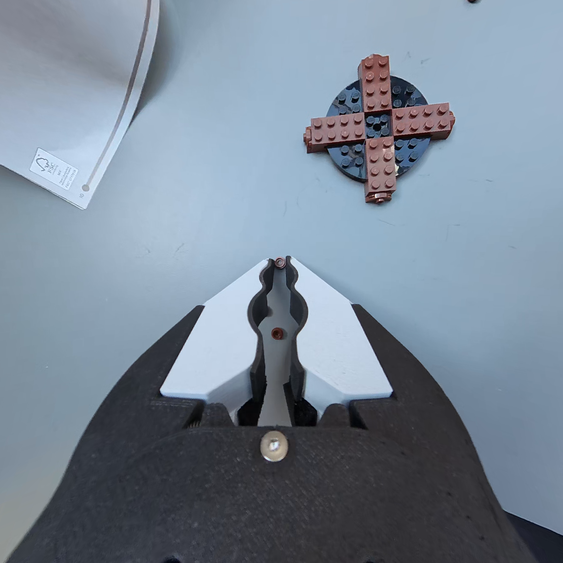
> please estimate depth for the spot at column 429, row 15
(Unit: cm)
About 14.8 cm.
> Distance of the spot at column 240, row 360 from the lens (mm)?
About 73 mm.
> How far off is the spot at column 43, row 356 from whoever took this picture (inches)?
About 6.8 in.
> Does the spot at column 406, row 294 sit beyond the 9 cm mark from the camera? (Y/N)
Y.
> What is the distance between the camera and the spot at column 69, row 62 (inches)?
About 5.6 in.
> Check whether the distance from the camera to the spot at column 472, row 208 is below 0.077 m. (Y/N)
N.
